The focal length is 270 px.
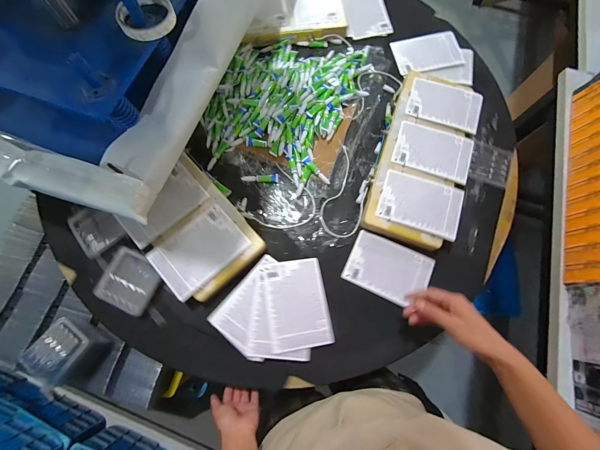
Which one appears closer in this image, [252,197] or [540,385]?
[540,385]

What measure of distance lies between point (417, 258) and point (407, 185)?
16.0 cm

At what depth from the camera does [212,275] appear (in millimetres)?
529

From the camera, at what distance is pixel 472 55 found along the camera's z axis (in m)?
0.711

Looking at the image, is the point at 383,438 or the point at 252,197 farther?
the point at 252,197

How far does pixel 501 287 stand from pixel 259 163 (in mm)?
1290

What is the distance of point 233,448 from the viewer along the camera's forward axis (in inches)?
16.96

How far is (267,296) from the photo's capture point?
0.539 m

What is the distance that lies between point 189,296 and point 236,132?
0.377m

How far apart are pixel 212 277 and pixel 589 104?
96.0cm

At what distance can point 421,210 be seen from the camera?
0.574 m

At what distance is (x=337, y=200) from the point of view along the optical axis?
24.40 inches

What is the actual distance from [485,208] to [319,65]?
0.540 meters

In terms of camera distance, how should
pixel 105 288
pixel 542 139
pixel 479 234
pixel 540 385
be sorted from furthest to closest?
pixel 542 139
pixel 479 234
pixel 105 288
pixel 540 385

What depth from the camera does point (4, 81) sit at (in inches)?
16.25

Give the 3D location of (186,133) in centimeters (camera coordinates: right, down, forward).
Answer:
(-21.3, -17.3, 51.2)

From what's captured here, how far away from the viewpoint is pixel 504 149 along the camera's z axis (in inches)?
26.31

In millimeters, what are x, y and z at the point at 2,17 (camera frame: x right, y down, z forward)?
(-486, -338, 444)

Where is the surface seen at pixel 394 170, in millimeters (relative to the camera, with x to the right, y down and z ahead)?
(208, -122, 604)

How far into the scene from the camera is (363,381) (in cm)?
57.4

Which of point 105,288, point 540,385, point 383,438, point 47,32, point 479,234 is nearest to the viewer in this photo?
point 383,438

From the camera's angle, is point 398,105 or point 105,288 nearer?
point 105,288

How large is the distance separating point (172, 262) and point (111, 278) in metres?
0.143
